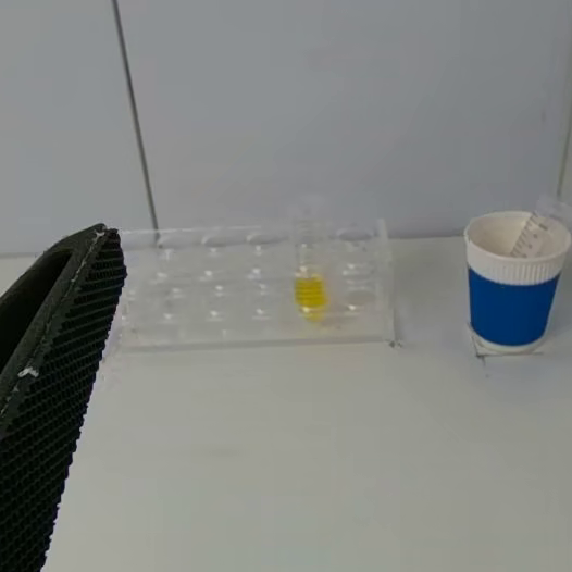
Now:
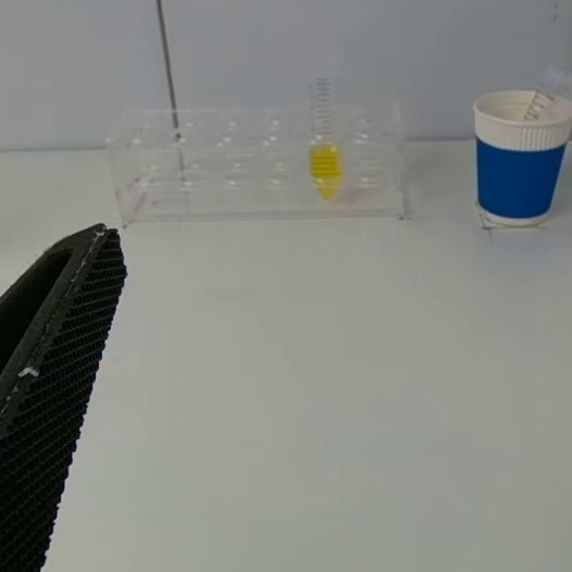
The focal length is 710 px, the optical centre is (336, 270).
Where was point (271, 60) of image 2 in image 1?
[252, 163]
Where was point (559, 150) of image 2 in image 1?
[552, 282]
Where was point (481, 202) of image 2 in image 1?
[474, 327]
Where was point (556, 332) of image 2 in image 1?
[557, 495]
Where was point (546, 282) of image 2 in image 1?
[544, 426]
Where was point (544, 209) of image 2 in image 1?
[539, 335]
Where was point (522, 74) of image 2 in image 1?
[511, 170]
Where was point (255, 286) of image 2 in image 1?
[240, 439]
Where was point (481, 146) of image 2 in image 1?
[473, 275]
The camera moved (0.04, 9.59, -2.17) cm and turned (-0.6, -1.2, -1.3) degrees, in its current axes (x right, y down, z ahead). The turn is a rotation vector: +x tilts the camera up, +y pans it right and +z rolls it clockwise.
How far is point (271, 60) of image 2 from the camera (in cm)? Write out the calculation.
Match in image 1: (252, 163)
Lens distortion: small
Corrected for the turn = (252, 163) rotated by (0.6, 1.2, 1.3) degrees = (269, 154)
Shift in y = 154 − 60 = 94 px
Pixels from centre = 154 − 270 = -116 px
Depth = (focal length × move down − pixels from centre × move ahead) / shift = (710 × 9.59 − (-116) × (-2.17)) / 94 = (6808.9 − 251.72) / 94 = 6557.18 / 94 = 69.8 cm
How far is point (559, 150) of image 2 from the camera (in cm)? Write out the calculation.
Match in image 1: (552, 282)
Lens distortion: small
Corrected for the turn = (552, 282) rotated by (0.6, 1.2, 1.3) degrees = (568, 280)
Shift in y = 280 − 150 = 130 px
Pixels from centre = 280 − 270 = 10 px
Depth = (focal length × move down − pixels from centre × move ahead) / shift = (710 × 9.59 − 10 × (-2.17)) / 130 = (6808.9 − (-21.7)) / 130 = 6830.6 / 130 = 52.5 cm
